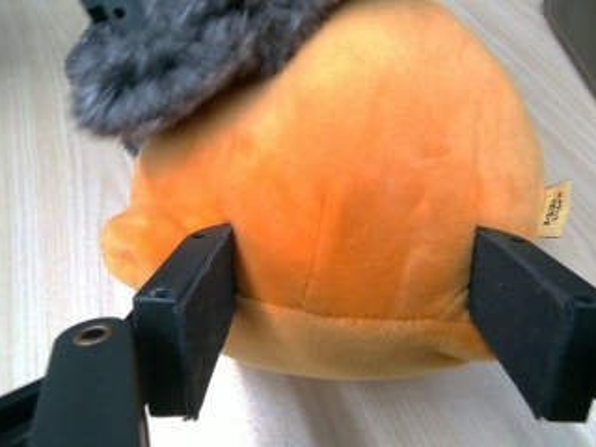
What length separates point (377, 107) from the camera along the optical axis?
0.296 ft

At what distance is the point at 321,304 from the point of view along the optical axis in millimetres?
93

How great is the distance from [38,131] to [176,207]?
18.7 cm

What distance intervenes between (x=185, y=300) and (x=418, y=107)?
0.065 metres

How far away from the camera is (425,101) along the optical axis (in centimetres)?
9.2

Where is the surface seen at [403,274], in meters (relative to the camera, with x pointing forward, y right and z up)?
(0.091, 0.024, -0.012)

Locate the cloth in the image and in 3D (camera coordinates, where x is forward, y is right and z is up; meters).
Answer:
(189,47), at (0.097, -0.026, 0.042)

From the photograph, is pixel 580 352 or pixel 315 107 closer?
pixel 580 352

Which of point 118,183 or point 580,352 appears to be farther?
point 118,183

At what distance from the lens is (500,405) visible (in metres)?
0.141

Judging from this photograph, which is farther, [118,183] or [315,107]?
[118,183]

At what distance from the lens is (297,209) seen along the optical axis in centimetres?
9.2

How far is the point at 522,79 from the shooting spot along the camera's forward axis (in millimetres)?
227

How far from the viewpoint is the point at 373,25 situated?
0.093 m

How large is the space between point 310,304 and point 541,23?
0.266 m

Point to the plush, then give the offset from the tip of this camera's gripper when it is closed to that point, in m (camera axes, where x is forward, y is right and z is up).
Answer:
[356,159], offset (-0.022, 0.000, 0.021)

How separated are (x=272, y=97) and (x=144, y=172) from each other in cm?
4.4

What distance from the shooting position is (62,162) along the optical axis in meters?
0.223

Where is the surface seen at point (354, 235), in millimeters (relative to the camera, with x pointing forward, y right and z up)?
(90, 13, -3)
